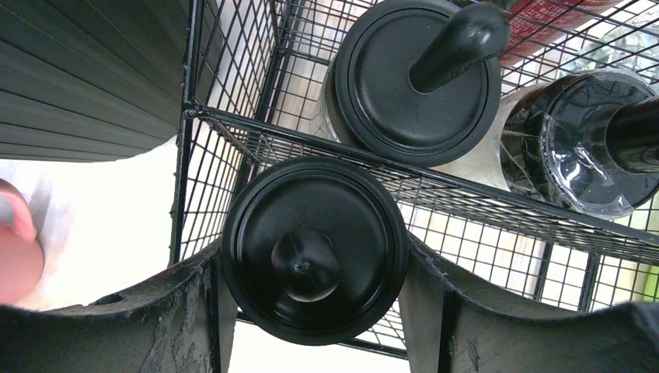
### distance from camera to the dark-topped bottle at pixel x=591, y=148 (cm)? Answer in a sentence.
The distance from the camera to the dark-topped bottle at pixel x=591, y=148 is 11.8 cm.

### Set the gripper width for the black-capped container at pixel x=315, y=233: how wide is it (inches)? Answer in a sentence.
The real width of the black-capped container at pixel x=315, y=233 is roughly 2.3 in.

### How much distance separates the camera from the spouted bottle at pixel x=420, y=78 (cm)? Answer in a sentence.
The camera sees the spouted bottle at pixel x=420, y=78 at a depth of 10.7 cm.

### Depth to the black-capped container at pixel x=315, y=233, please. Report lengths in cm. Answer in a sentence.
From where the picture was taken, the black-capped container at pixel x=315, y=233 is about 9.8 cm away.

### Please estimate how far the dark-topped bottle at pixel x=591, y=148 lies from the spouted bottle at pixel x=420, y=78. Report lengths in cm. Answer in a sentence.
The distance separating the dark-topped bottle at pixel x=591, y=148 and the spouted bottle at pixel x=420, y=78 is roughly 6.8 cm.

